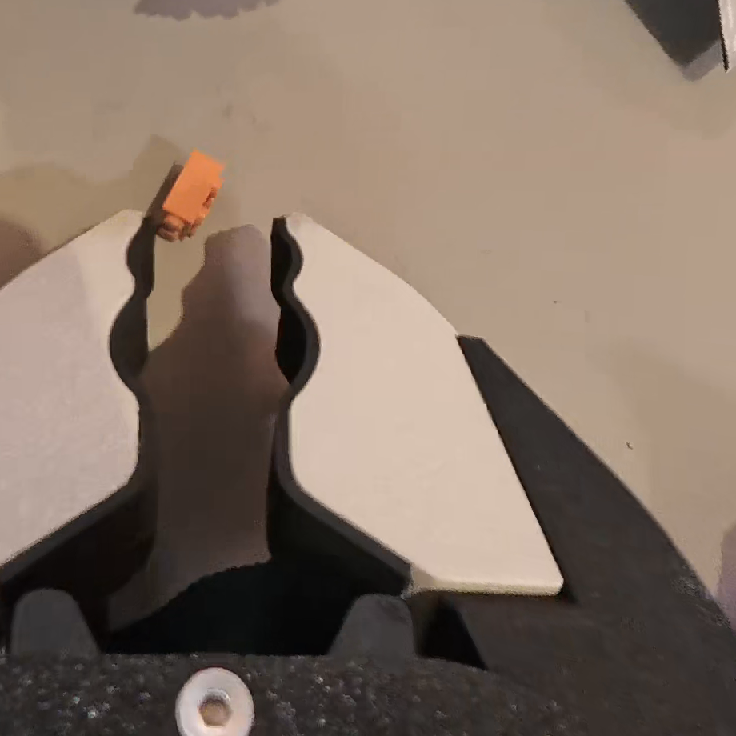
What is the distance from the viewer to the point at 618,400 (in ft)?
0.655

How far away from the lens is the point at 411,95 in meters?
0.181

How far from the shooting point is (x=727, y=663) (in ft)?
0.237

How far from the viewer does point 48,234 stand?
0.447 ft

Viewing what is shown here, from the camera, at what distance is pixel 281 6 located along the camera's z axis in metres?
0.166

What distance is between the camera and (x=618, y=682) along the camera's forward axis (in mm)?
68

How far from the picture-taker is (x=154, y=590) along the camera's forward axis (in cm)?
14.3

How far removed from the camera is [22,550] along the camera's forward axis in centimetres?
6.2
